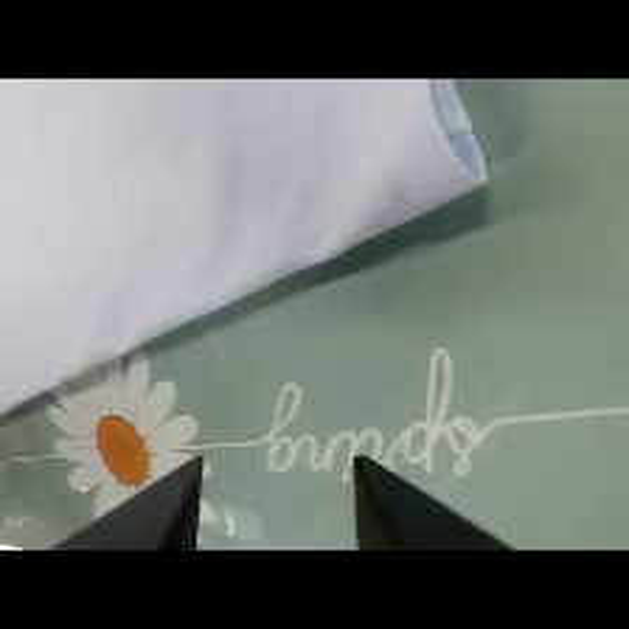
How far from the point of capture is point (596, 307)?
0.610 ft

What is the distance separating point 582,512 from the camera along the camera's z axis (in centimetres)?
20.6

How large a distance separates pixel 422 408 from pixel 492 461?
0.096 feet

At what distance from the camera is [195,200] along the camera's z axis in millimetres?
262

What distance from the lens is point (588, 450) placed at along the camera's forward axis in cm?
19.9

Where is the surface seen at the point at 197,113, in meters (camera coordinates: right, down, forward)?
(-0.029, -0.091, 0.249)

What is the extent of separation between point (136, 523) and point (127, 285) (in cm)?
17.6

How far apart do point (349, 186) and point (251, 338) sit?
7.9 centimetres

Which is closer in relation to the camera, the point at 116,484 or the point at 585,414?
the point at 585,414

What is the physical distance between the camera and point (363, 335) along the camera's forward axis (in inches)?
9.27

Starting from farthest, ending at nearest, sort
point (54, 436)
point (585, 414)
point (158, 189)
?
point (54, 436) → point (158, 189) → point (585, 414)

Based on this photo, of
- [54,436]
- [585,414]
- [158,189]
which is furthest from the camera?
[54,436]

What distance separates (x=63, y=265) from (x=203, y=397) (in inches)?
3.91

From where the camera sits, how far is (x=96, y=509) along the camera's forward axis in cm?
37.1

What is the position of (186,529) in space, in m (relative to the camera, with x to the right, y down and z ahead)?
(-0.023, 0.048, 0.170)

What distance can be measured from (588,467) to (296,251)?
12.2 centimetres

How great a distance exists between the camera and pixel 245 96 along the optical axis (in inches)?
9.24

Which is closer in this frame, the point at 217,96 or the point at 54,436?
the point at 217,96

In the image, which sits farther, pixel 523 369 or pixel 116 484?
pixel 116 484

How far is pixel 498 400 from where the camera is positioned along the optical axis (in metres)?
0.211

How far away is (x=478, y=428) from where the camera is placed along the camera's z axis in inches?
8.57

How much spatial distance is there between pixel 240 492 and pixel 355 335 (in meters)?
0.104

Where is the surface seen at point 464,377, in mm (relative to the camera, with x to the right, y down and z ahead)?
(64, 9, 216)
